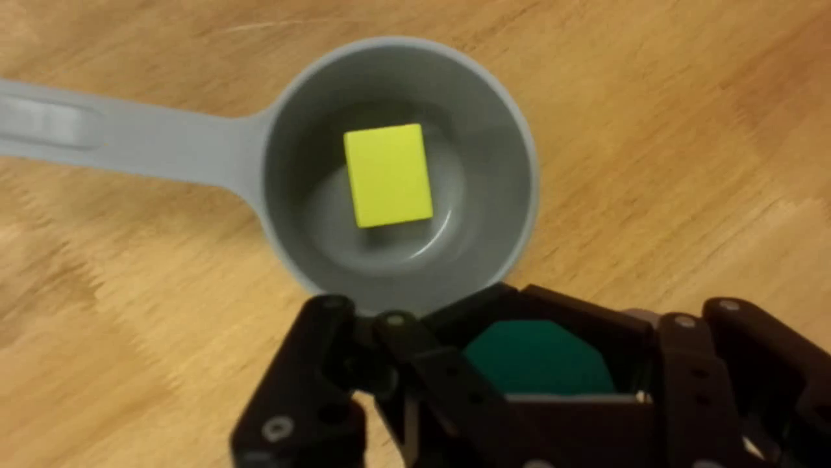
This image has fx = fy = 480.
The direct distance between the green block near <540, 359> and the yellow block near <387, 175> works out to 0.084 meters.
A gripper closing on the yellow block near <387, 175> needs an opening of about 0.027 meters.
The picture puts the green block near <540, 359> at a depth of 0.106 meters.
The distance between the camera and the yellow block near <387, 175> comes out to 0.164 meters.
